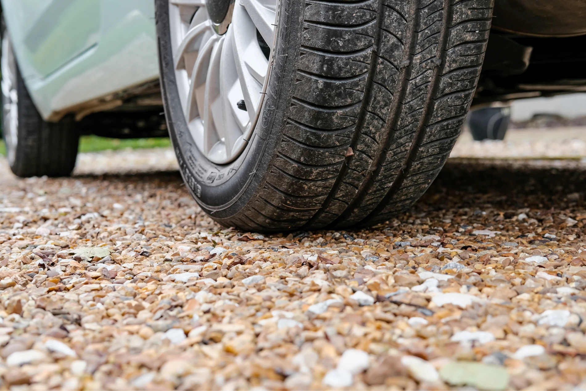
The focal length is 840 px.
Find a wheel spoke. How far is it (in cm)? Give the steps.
Location: (231, 98)
Endpoints: (228, 29), (235, 152)
Apparent span = √((235 - 228)² + (152 - 29)²) = 123 px
Real span ≈ 14.0 cm
Distance from the camera = focal length · real span / apparent span = 840 · 14.0 / 123 = 95.6 cm
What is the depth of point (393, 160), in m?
0.859
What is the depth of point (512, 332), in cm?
67.2
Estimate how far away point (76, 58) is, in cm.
133.5
